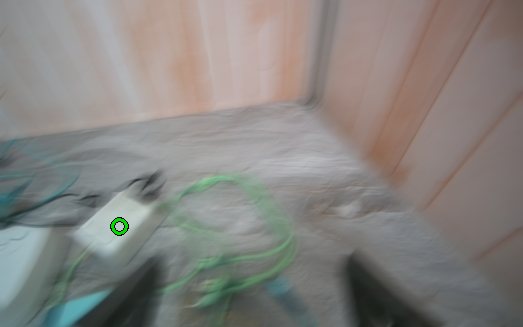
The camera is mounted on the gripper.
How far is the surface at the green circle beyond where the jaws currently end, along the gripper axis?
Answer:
roughly 0.077 m
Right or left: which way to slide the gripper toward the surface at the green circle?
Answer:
left
